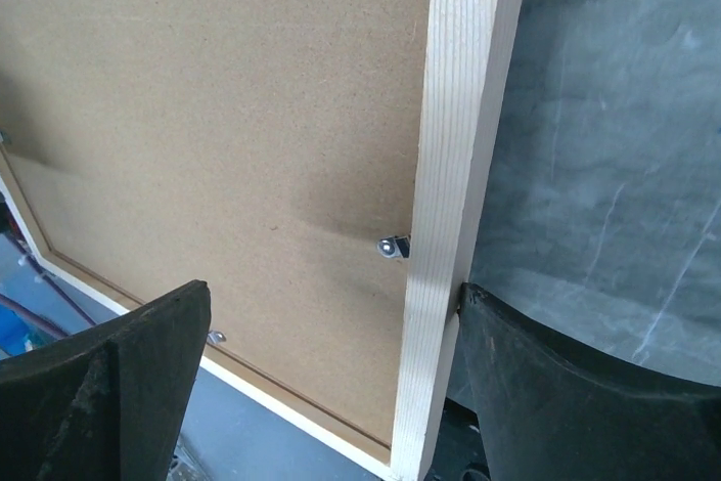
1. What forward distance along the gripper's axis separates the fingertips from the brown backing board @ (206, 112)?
0.079 m
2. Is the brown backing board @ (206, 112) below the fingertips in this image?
no
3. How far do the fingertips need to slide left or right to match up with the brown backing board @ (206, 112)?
0.055 m to the left
